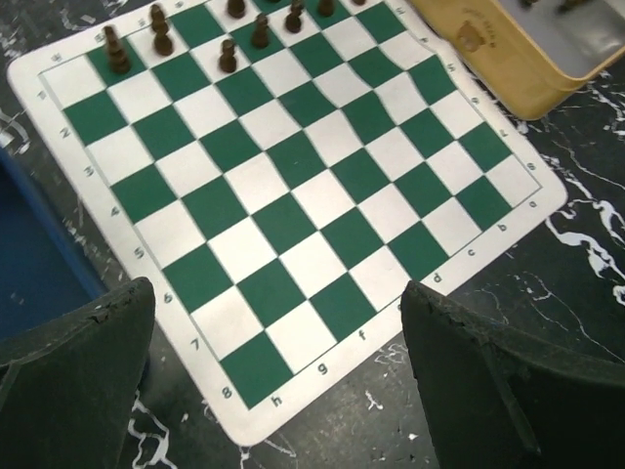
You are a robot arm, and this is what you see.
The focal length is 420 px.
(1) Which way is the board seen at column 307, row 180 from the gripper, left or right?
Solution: Right for the board.
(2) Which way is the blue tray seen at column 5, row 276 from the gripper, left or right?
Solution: Left for the blue tray seen at column 5, row 276.
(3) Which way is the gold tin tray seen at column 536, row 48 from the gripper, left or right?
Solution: Right for the gold tin tray seen at column 536, row 48.
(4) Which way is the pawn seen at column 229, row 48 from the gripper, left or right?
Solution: Left for the pawn seen at column 229, row 48.
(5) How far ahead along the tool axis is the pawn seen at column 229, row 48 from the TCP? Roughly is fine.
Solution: Estimated 236 millimeters.
